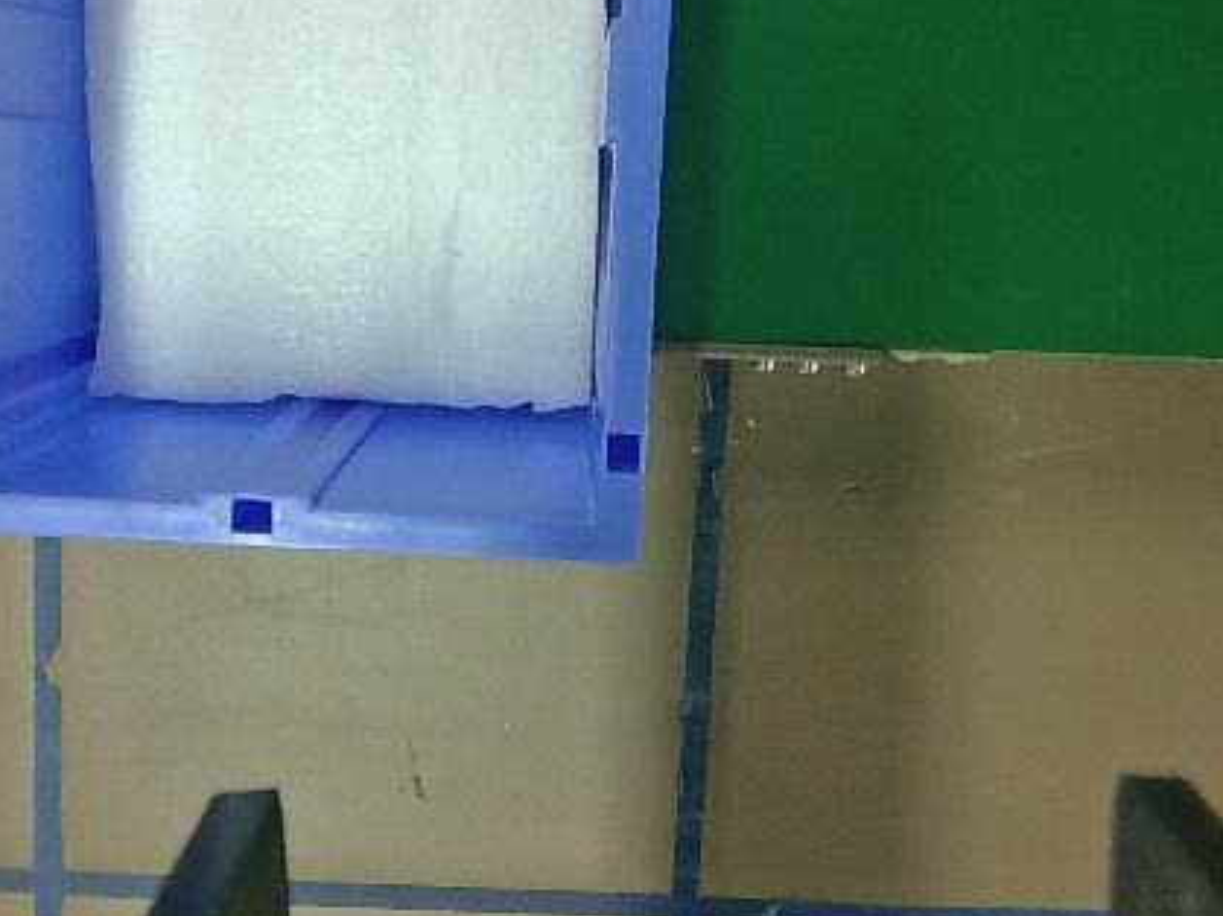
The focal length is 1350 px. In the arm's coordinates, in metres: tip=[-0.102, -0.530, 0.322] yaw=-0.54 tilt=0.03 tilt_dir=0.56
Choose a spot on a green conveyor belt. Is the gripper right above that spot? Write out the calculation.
Green conveyor belt: pixel (1014, 100)
Going straight down, the gripper lands at: (627, 490)
Offset right in the picture: about 0.120 m
Offset up in the picture: about 0.102 m
Picture right, in the arm's axes = (cos(yaw), sin(yaw)) = (cos(-0.54), sin(-0.54)) = (0.858, -0.514)
Picture up, in the arm's axes = (-sin(yaw), cos(yaw)) = (0.514, 0.858)
Move = offset right * picture right + offset up * picture up = 0.120 * (0.858, -0.514) + 0.102 * (0.514, 0.858) = (0.155, 0.026) m
Target = tip + move = (-0.102, -0.530) + (0.155, 0.026) = (0.053, -0.504) m
Length of the move = sqrt(0.155^2 + 0.026^2) = 0.157 m
Lined up (within 0.02 m)? 0.157 >= 0.02, so no
